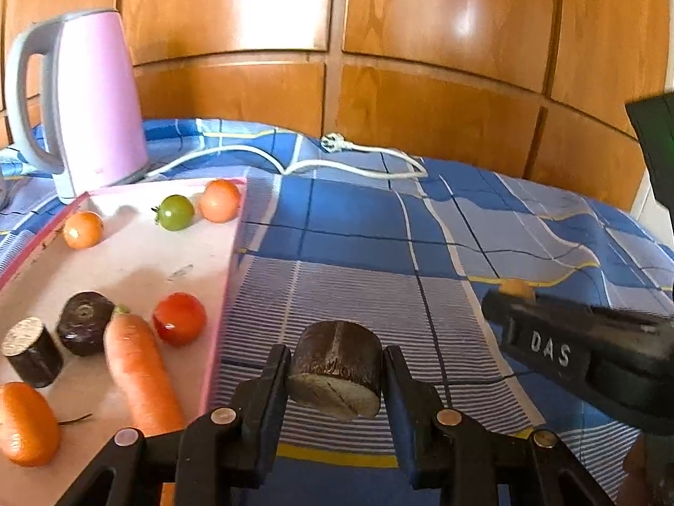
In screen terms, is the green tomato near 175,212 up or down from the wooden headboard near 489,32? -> down
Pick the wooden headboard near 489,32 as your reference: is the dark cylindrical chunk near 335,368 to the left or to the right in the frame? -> left
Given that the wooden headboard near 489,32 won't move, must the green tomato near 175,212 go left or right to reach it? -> right
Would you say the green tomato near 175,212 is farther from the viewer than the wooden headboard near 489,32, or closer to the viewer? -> closer
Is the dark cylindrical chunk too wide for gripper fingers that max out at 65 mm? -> no
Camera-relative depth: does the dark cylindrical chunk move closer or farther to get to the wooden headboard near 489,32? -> farther
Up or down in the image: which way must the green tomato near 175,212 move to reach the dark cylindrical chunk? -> down
